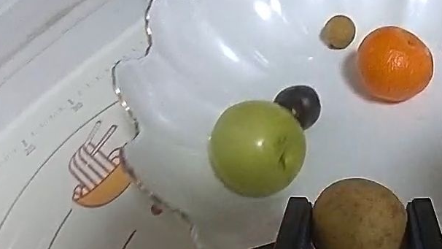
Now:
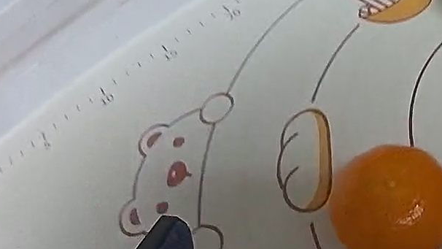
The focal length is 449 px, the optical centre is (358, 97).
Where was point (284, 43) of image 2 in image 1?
[16, 230]
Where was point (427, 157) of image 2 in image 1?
out of view
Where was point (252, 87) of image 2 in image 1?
out of view
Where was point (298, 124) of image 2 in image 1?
out of view
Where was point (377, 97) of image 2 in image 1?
out of view
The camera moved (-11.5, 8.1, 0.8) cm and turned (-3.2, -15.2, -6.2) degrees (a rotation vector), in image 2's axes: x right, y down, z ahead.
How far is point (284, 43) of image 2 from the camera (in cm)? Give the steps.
Match in image 1: (16, 230)
Lens distortion: too large to triangulate
Estimated depth ~ 25.7 cm
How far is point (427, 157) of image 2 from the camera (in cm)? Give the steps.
Match in image 1: out of view, so can't triangulate
Estimated depth ~ 16.2 cm
